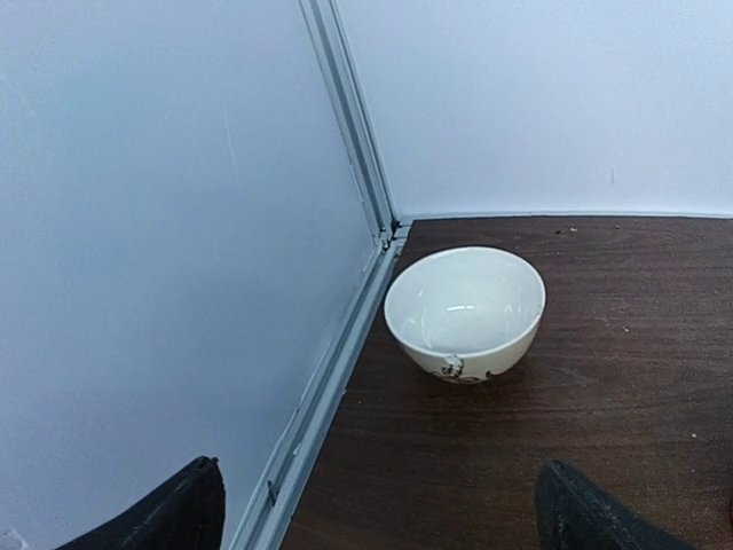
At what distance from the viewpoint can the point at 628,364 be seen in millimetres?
257

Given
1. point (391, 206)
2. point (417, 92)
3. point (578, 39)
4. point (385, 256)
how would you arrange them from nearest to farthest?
point (578, 39) → point (417, 92) → point (385, 256) → point (391, 206)

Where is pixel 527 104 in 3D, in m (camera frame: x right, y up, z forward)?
(0.174, 0.210, 0.390)

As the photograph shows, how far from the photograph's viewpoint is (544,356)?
28.8cm

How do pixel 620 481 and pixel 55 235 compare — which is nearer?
pixel 55 235

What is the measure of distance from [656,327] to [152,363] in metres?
0.39

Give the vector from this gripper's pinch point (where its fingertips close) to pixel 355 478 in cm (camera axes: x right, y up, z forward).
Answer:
(-1.6, -8.3, 15.7)

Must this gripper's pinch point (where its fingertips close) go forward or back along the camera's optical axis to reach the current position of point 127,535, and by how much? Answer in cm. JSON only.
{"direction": "back", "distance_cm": 4.1}

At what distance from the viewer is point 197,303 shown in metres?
0.25

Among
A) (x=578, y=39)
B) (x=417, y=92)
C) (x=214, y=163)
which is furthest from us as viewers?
(x=417, y=92)

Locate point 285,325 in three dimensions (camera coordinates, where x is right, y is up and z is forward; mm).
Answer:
(-84, -36, 346)

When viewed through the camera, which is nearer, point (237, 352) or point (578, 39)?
point (237, 352)

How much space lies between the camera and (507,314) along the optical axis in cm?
29.4

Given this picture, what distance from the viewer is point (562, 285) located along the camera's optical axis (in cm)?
34.2

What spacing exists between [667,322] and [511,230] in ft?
0.69

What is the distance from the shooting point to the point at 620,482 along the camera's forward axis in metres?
0.19

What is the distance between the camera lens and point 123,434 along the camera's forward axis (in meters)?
0.18

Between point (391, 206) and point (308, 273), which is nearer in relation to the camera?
point (308, 273)

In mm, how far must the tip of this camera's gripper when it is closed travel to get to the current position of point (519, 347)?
173

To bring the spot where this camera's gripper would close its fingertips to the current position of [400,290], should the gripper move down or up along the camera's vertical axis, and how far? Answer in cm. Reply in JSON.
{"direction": "up", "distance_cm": 5.0}

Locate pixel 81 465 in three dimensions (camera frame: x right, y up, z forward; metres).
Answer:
(-0.162, -0.098, 0.154)

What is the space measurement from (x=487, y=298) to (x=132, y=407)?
0.891 feet

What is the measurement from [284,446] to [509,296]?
22.2 centimetres

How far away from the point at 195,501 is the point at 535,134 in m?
0.47

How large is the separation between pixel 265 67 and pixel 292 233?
163 mm

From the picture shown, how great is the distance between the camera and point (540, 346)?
29.7 centimetres

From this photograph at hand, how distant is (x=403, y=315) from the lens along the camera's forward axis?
0.30 meters
